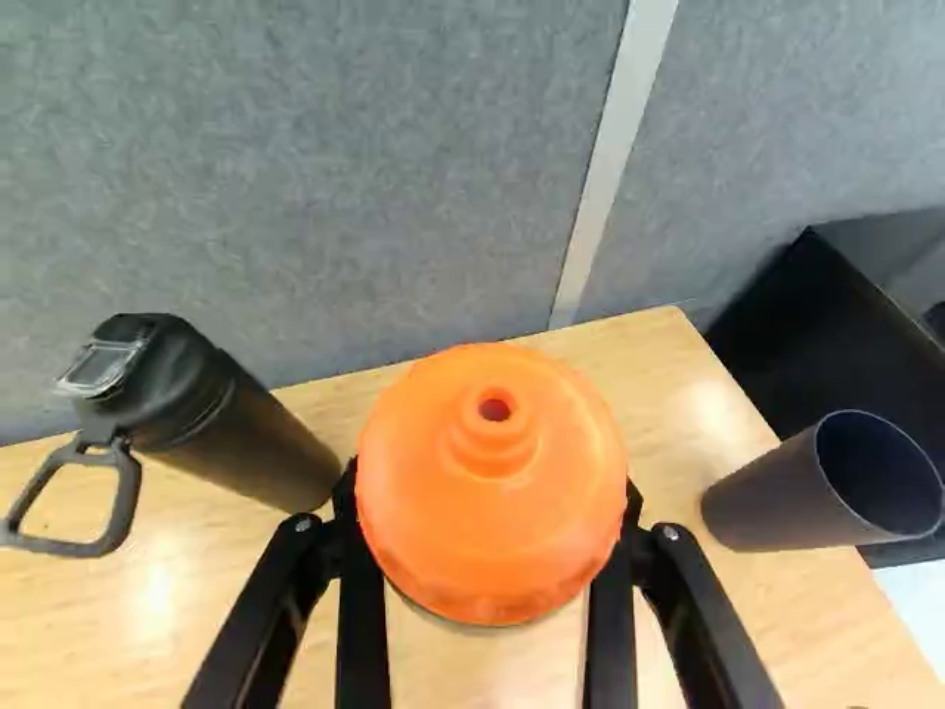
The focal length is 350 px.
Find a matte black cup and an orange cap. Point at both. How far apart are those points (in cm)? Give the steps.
Matte black cup: pixel (851, 480), depth ≈ 28.6 cm
Orange cap: pixel (490, 488), depth ≈ 7.3 cm
Gap across the image ≈ 31.5 cm
Depth gap = 28.6 − 7.3 = 21.3 cm
Straight-line distance = √(gap across the image² + depth gap²) = √(31.5² + 21.3²) = 38.0 cm
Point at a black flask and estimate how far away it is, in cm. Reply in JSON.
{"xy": [152, 390], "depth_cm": 17.5}
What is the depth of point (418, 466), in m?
0.079
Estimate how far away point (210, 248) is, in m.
0.309
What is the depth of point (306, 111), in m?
0.249
